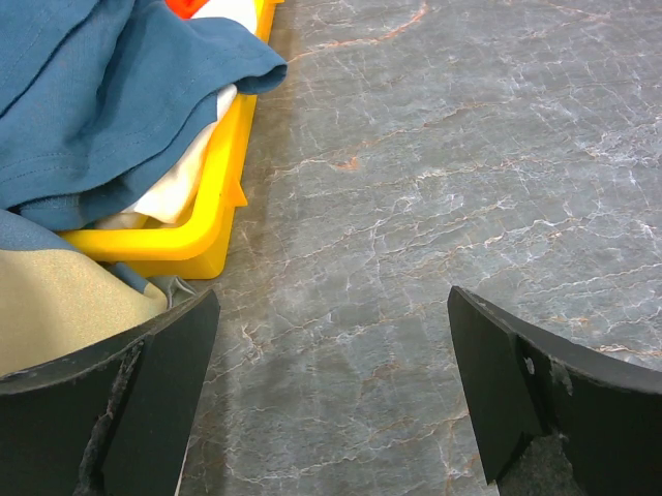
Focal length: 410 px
Give me the depth of the blue cloth near <120, 97>. (in centimeters) Roughly is fine.
=> 21 cm
Tell me the sideways offset of the blue cloth near <120, 97> relative to the end effector. (in centimeters) Roughly is fine.
=> left 11 cm
